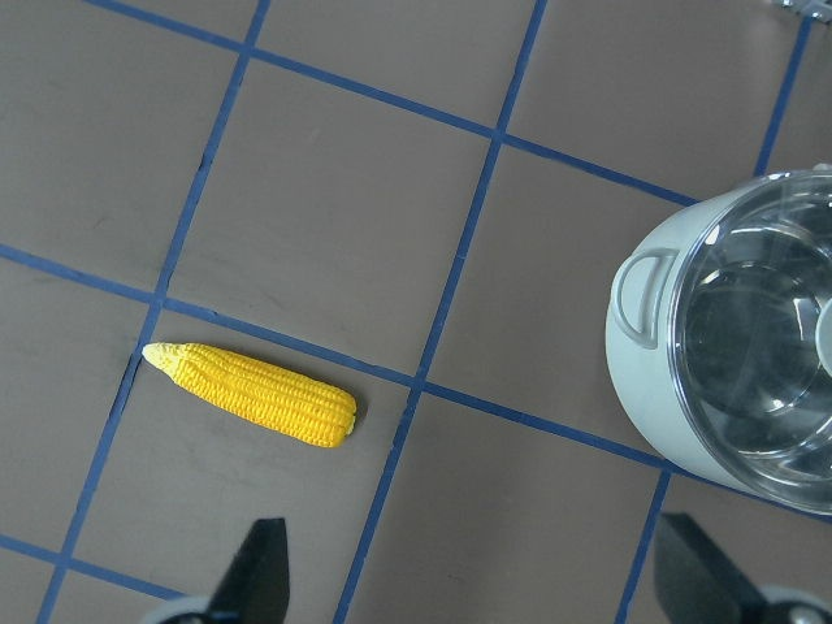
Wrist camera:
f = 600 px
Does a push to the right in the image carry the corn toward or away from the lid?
toward

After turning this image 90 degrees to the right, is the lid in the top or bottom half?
bottom

